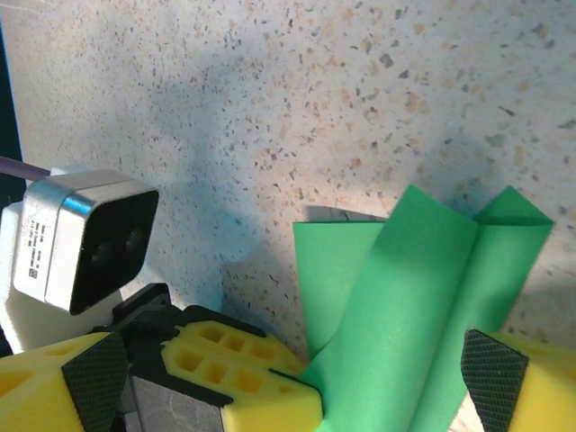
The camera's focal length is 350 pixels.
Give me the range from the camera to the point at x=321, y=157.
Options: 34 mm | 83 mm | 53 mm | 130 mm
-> 130 mm
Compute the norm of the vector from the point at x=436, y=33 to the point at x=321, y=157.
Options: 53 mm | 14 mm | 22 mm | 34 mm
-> 53 mm
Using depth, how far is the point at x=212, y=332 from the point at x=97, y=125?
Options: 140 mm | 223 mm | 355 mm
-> 223 mm
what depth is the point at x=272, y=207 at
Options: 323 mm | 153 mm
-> 153 mm
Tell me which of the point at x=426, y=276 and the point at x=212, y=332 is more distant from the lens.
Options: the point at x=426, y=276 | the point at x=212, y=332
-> the point at x=212, y=332
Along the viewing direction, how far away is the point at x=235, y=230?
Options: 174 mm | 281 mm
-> 174 mm
